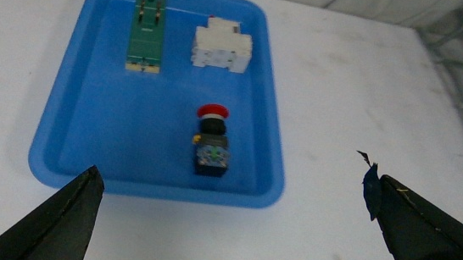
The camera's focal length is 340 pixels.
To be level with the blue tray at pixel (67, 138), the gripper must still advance 22.1 cm.
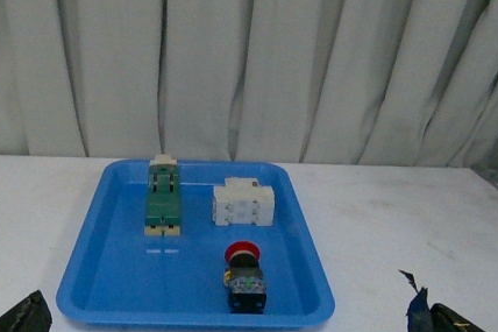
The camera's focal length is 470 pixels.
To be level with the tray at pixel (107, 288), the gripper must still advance 30.5 cm.
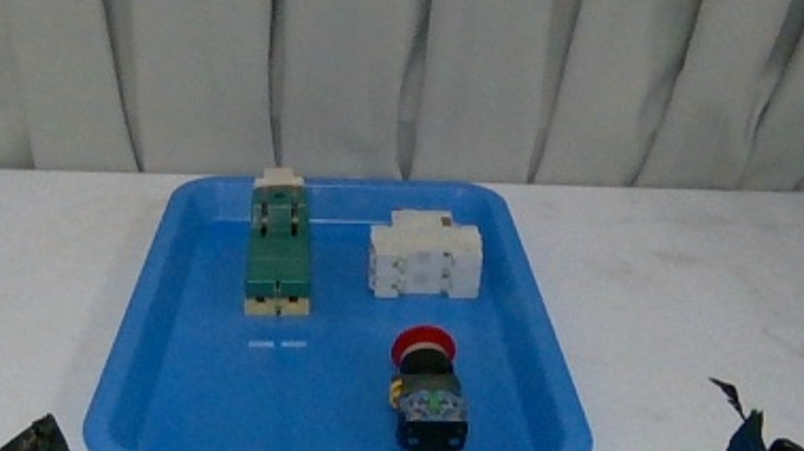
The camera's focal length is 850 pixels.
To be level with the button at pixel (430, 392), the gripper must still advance 28.1 cm.
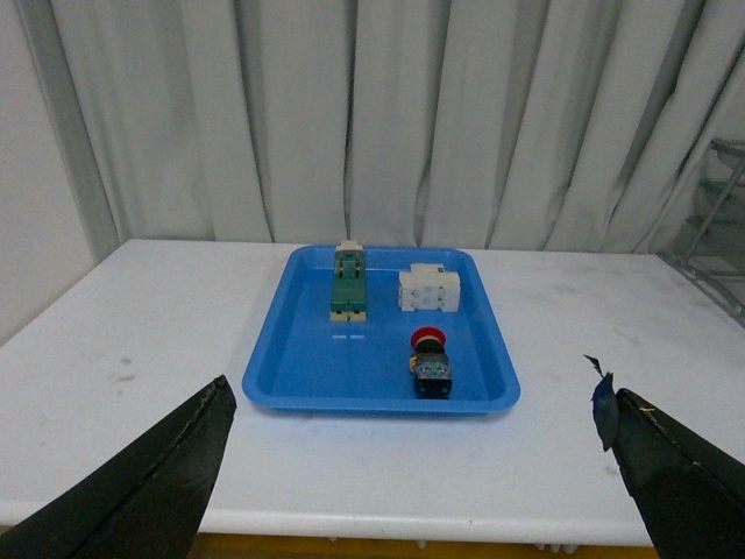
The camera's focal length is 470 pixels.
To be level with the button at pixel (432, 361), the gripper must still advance 28.3 cm.
